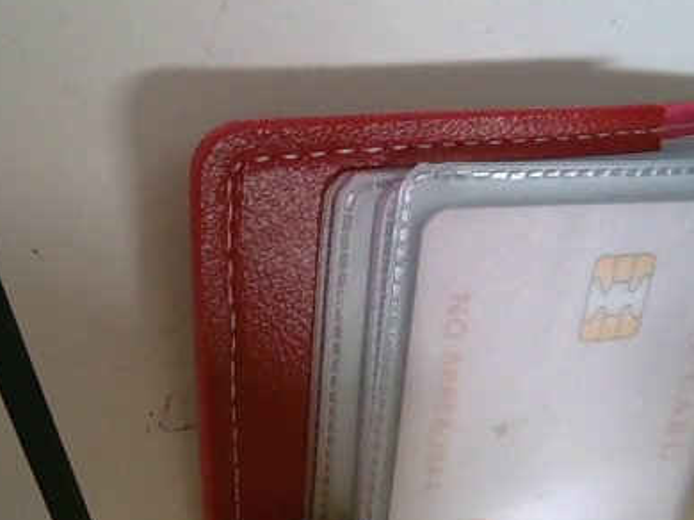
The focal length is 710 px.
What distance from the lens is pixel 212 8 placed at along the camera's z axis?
0.07 metres

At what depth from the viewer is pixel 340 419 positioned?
0.274 feet

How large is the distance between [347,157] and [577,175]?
2.7 centimetres

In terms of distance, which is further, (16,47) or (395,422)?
(395,422)

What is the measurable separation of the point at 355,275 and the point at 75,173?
0.100 feet

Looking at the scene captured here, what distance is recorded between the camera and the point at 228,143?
6.9 cm

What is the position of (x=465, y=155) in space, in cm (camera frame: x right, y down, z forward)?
(1.3, -1.2, 8.0)

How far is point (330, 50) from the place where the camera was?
0.08 m

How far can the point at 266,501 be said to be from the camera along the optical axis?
0.274 feet

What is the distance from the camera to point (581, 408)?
0.09m

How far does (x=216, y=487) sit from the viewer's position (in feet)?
0.26

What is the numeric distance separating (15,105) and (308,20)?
30 millimetres

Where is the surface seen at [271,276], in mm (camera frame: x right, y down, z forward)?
(-8, 2, 75)

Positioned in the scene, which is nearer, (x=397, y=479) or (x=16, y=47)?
(x=16, y=47)

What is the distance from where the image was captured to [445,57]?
0.08 m

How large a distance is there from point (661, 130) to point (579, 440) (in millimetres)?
41

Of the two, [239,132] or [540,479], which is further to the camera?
[540,479]

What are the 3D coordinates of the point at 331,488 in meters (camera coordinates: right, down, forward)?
(-0.002, 0.029, 0.086)

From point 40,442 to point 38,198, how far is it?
0.088 feet

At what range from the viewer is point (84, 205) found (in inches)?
2.75
